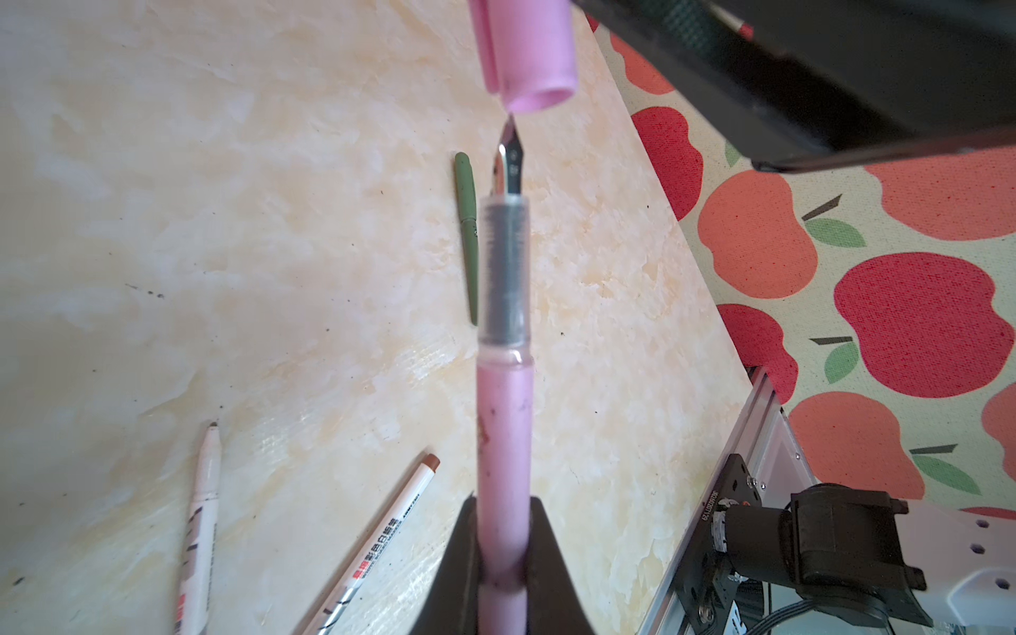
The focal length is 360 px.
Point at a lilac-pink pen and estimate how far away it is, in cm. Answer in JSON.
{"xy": [502, 358], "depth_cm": 6.8}
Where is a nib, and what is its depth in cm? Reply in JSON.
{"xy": [506, 153], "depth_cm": 7.0}
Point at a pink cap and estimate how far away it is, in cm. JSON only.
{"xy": [524, 29], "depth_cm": 5.5}
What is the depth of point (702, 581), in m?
0.341
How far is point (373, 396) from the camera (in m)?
0.217
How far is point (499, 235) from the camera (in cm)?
6.5
